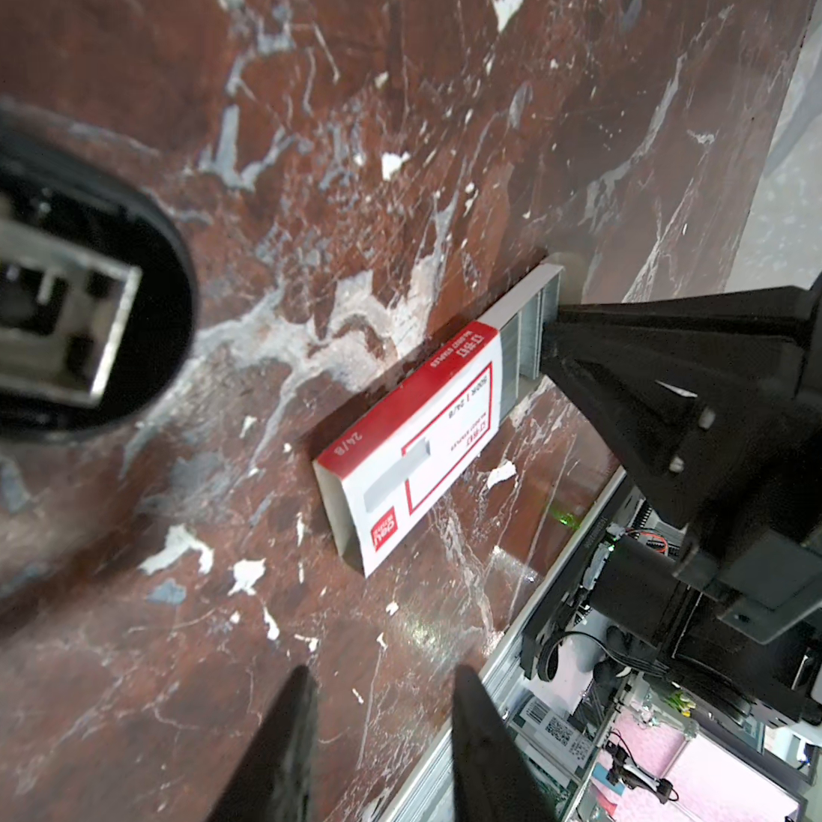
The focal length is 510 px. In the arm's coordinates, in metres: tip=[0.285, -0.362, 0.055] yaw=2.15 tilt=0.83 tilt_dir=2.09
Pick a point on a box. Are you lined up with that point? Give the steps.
Box: at (403, 454)
Going straight down, the gripper lands at: (240, 572)
Gap right in the picture ≈ 0.045 m
Gap up in the picture ≈ 0.015 m
Picture right, in the arm's axes = (cos(yaw), sin(yaw)) = (cos(2.15), sin(2.15)) = (-0.547, 0.837)
Picture up, in the arm's axes = (-sin(yaw), cos(yaw)) = (-0.837, -0.547)
Move = gap right × picture right + gap up × picture up = 0.045 × (-0.547, 0.837) + 0.015 × (-0.837, -0.547) = (-0.037, 0.029) m
Target = tip + move = (0.285, -0.362) + (-0.037, 0.029) = (0.248, -0.333) m
Length of the move = √((-0.037)² + 0.029²) = 0.047 m
Lined up (within 0.02 m)? 0.047 ≥ 0.02, so no
